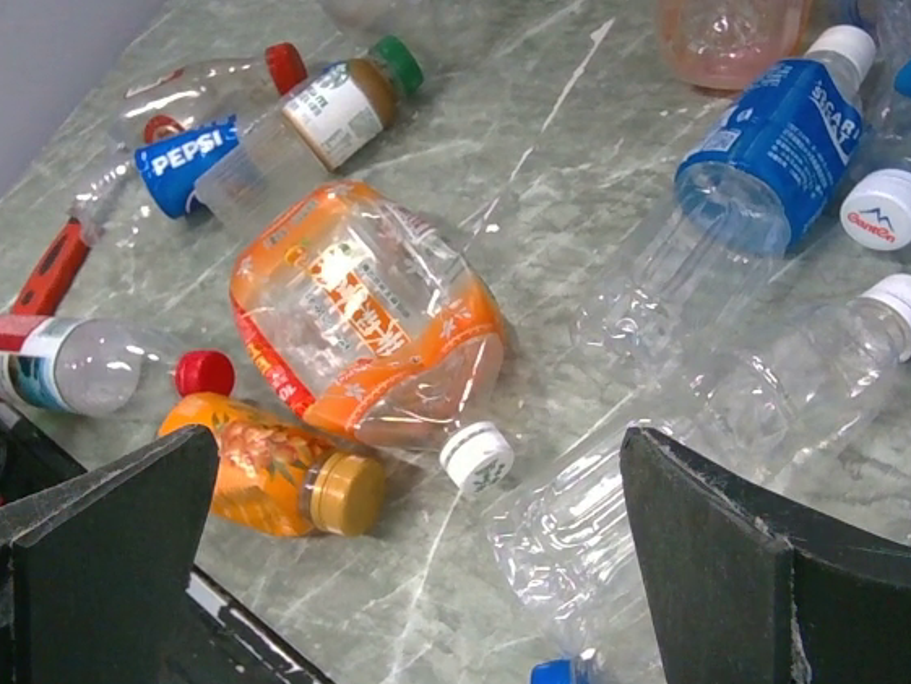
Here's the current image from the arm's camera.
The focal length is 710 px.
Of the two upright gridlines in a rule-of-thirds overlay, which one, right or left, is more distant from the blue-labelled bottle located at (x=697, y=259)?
left
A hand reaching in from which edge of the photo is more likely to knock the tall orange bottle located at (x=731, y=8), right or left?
right
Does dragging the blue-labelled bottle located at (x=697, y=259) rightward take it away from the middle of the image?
yes
